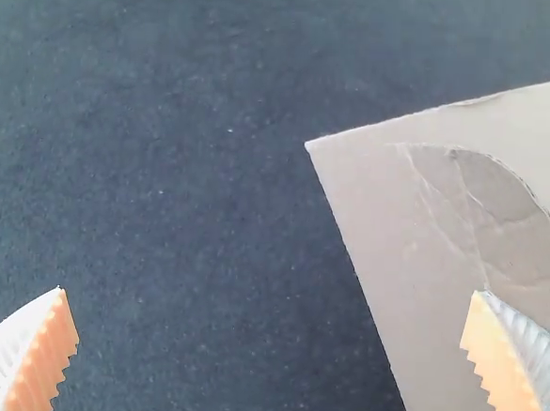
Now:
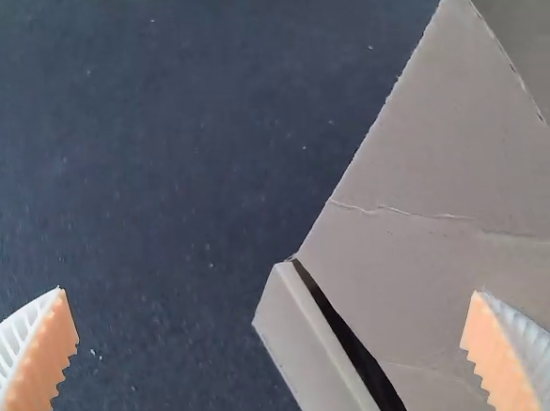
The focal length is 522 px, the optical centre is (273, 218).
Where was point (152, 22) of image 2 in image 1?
[229, 130]
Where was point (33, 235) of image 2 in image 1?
[108, 384]
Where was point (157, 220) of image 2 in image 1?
[247, 377]
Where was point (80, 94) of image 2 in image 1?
[152, 219]
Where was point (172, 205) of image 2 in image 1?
[263, 360]
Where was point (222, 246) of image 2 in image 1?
[315, 405]
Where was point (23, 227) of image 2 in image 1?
[97, 375]
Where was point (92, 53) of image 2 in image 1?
[162, 165]
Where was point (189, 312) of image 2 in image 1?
out of view
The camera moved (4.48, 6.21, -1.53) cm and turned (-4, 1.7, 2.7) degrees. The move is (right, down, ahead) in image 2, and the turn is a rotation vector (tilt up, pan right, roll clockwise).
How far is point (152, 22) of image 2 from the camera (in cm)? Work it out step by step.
Same point in image 1: (229, 130)
Lens distortion: too large to triangulate
Depth ≈ 33.3 cm
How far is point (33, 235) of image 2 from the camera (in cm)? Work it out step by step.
Same point in image 1: (108, 384)
Lens distortion: too large to triangulate
Depth ≈ 25.6 cm
